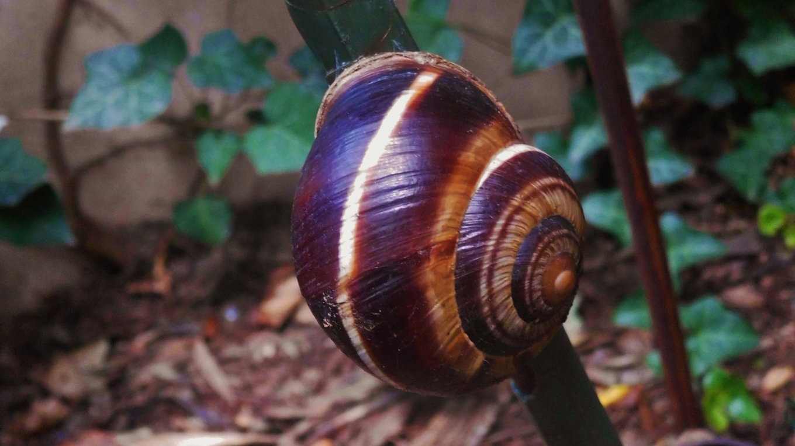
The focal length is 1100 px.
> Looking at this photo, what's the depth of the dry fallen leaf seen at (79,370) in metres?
It's 0.358 metres away.
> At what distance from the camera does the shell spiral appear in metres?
Around 0.150 metres.
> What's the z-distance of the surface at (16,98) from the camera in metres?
Close to 0.374 metres.
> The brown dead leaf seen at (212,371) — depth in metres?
About 0.347 metres from the camera.
